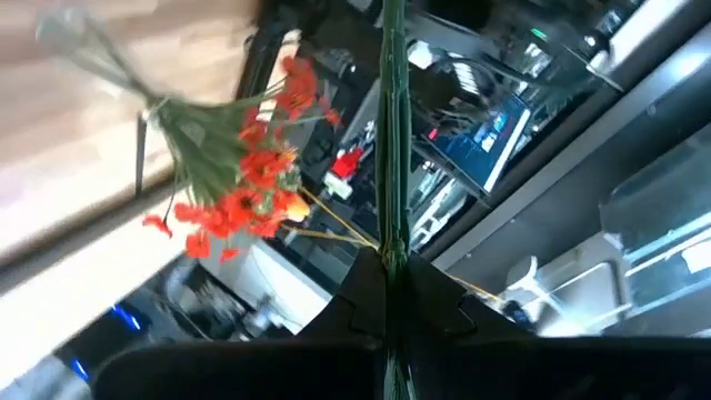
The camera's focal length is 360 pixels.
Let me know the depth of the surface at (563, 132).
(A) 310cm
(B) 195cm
(A)
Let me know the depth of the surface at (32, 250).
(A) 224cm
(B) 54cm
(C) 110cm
(B)
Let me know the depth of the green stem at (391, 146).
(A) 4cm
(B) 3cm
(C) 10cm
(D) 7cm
(C)
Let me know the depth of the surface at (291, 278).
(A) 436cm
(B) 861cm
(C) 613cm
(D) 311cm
(A)
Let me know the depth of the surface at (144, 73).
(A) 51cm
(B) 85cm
(A)
